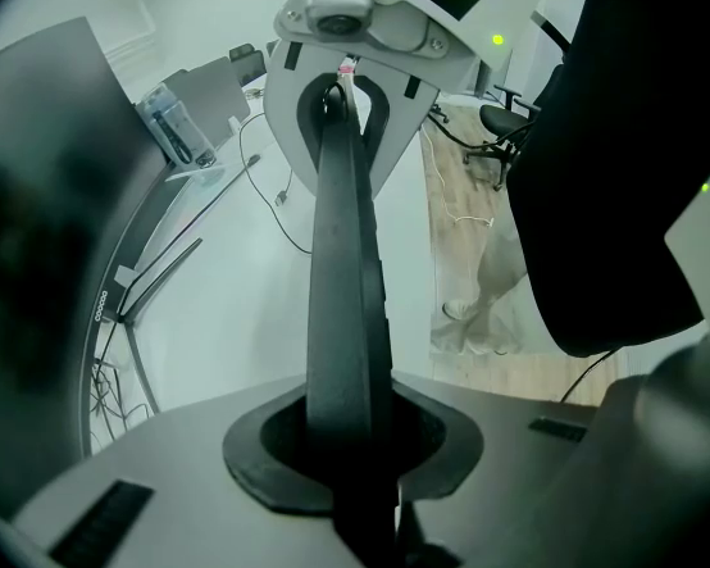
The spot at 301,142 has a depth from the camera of 10.3 cm.
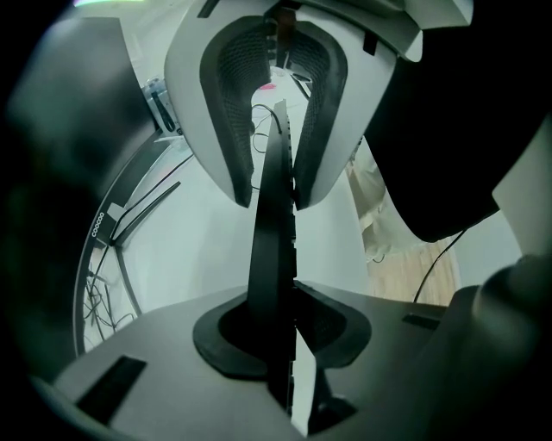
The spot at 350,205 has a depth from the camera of 21.6 cm.
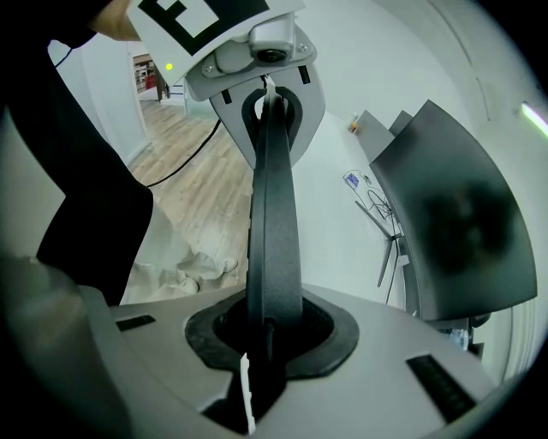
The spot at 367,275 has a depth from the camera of 33.9 cm.
